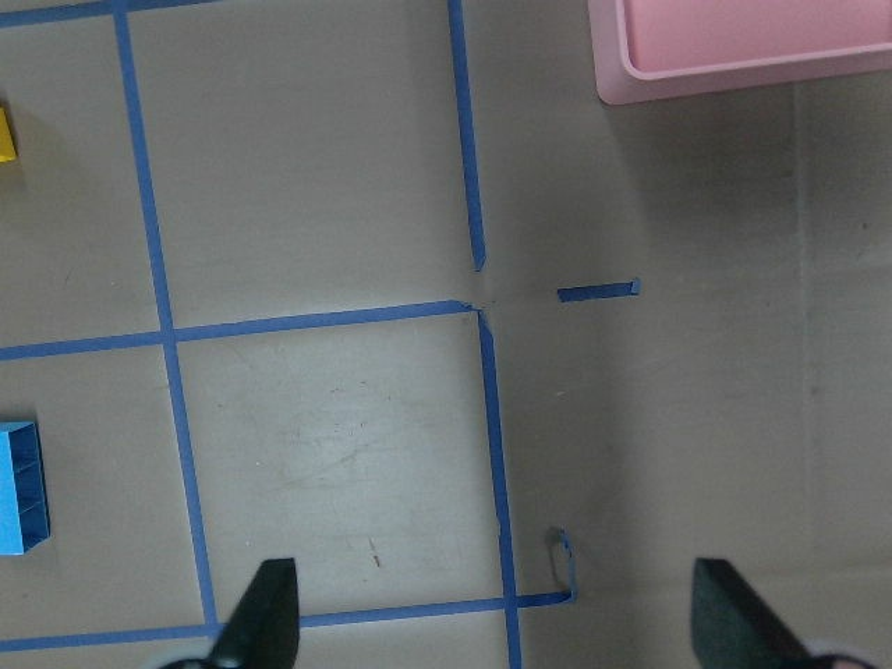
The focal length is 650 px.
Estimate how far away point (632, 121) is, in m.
0.470
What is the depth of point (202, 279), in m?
0.487
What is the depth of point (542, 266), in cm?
48.3
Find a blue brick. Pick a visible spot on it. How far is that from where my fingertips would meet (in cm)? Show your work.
Where the fingertips would meet: pixel (499, 569), depth: about 16.0 cm
Blue brick: pixel (22, 488), depth: about 48.4 cm
Forward = object depth - fingertip depth = 48.4 - 16.0 = 32.4 cm
Right of the fingertips: about -33.3 cm
Down from the fingertips: about 5.6 cm
Total distance = sqrt(forward^2 + right^2 + down^2) = sqrt(32.4^2 + (-33.3)^2 + 5.6^2) = 46.8 cm
